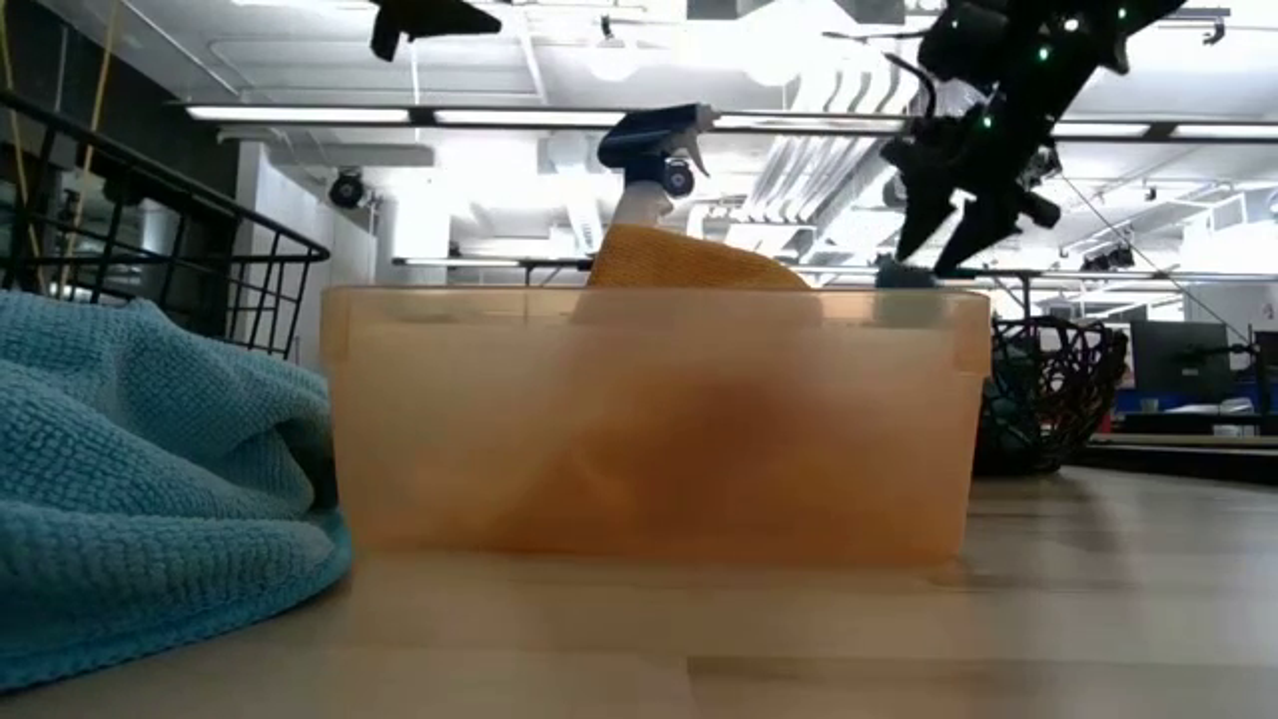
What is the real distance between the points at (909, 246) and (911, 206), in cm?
3.5
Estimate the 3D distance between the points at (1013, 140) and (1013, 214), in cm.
8.5
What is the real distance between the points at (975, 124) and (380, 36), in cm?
51.4
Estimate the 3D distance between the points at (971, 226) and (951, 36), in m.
0.167
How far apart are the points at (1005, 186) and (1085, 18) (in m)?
0.132
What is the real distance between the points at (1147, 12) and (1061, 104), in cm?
8.2
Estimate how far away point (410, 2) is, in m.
0.544
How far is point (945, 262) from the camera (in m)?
0.626
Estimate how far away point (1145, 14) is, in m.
0.497
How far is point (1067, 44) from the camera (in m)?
0.497
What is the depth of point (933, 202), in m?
0.545
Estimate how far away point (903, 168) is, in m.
0.533
